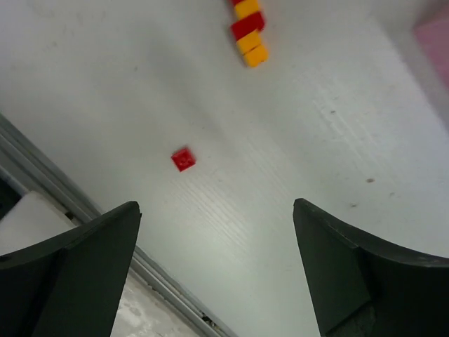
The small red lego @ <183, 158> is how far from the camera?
24.0cm
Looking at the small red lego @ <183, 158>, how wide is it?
1.7cm
